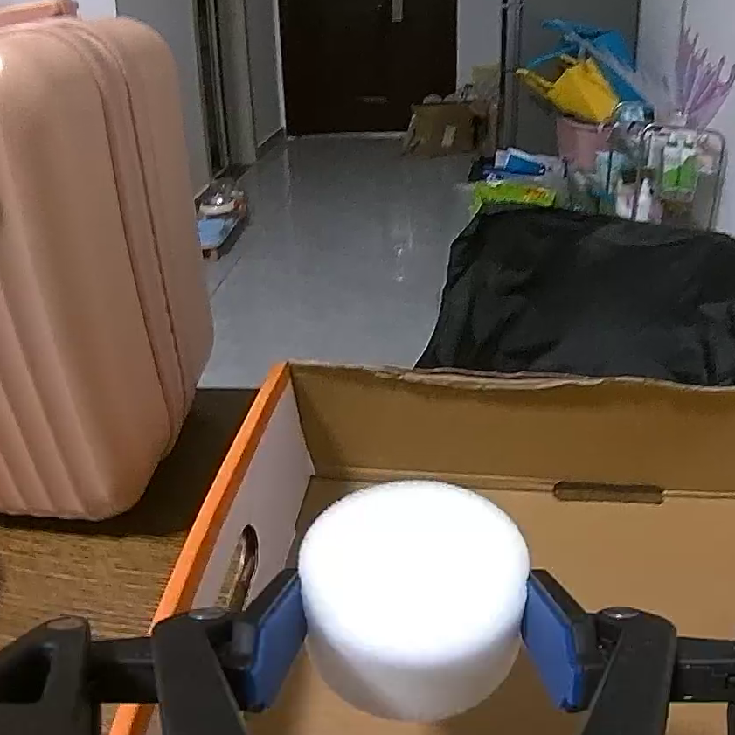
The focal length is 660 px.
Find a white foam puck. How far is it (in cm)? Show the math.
Pixel: (412, 575)
Edges: (303, 600), (524, 600)
Apparent size = 524 - 303 = 221 px
True size ≈ 4.8 cm
Depth = focal length × true size / apparent size = 660 × 4.8 / 221 = 14.3 cm
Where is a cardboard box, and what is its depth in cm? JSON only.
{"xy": [655, 496], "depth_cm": 32.0}
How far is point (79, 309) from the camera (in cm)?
22.6
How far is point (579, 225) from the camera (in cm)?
99.1
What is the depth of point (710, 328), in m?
0.953
